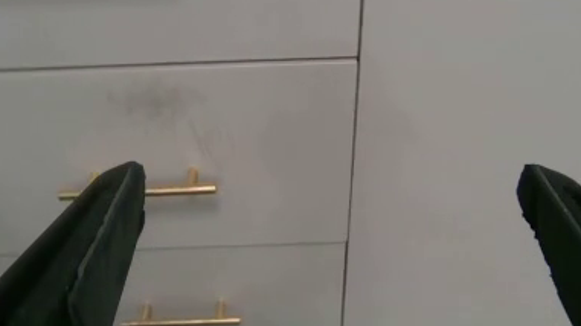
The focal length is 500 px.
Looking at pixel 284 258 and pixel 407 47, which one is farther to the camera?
pixel 284 258

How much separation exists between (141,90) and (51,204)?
180 millimetres

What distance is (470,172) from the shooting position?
50.6 cm

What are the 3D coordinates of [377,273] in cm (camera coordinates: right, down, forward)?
(10.8, 13.8, 61.1)

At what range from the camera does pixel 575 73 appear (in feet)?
1.410

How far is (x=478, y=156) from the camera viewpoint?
491mm

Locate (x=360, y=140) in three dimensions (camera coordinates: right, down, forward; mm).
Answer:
(66, -20, 473)

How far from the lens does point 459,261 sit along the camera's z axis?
0.601m

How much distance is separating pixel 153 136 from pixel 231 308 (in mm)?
289

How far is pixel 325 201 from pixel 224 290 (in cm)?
19.5

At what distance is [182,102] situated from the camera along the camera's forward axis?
440 mm

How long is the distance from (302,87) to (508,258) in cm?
35.9

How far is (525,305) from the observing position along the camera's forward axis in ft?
2.216

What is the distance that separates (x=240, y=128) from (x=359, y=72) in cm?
11.9

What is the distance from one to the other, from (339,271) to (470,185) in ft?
0.627

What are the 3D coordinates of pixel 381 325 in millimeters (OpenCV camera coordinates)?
(129, 231, 692)

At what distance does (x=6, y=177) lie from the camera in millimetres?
489

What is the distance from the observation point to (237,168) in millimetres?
490

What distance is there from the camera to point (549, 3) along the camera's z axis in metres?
0.387

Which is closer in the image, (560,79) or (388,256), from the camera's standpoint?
(560,79)
